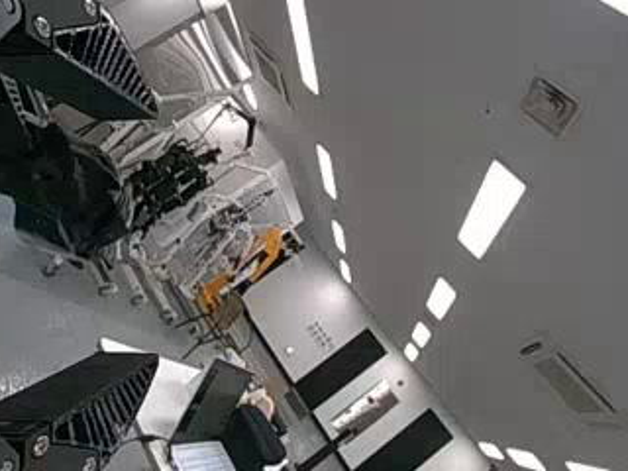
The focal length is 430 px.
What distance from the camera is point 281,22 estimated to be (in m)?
4.453

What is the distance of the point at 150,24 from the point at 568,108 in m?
4.347

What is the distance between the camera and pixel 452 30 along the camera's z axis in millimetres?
2418

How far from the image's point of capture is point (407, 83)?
10.299 feet

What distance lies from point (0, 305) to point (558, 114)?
2.956 meters

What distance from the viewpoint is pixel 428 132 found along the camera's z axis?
10.796ft

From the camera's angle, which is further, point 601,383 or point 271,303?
point 271,303

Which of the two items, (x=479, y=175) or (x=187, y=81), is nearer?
(x=479, y=175)

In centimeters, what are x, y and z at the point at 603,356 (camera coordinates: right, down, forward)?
(207.8, 86.8, 304.2)

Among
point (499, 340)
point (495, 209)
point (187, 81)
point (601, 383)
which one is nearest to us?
point (495, 209)

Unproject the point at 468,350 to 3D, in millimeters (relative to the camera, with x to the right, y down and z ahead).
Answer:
(1998, 1492, 5525)

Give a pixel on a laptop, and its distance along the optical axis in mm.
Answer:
(209, 397), 1118 mm

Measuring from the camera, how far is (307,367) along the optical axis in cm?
814.9

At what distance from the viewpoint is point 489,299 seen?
4097 millimetres

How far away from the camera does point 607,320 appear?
277.1cm

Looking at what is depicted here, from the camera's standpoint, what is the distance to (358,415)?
8.079 metres

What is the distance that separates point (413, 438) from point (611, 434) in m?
5.008

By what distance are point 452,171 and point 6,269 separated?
3.042 meters
